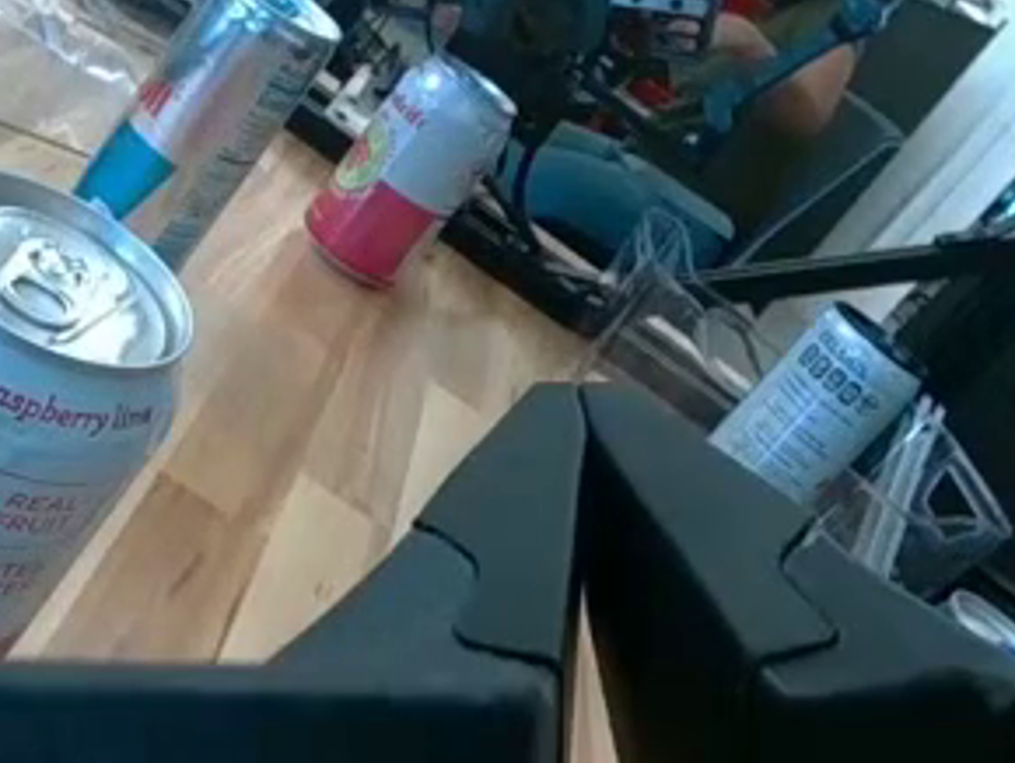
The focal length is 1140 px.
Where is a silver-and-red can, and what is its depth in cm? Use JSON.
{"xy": [435, 131], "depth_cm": 58.4}
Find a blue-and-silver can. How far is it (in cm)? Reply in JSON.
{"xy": [257, 36], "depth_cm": 40.3}
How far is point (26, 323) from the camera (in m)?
0.186
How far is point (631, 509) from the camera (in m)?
0.081
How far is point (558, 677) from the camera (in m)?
0.058
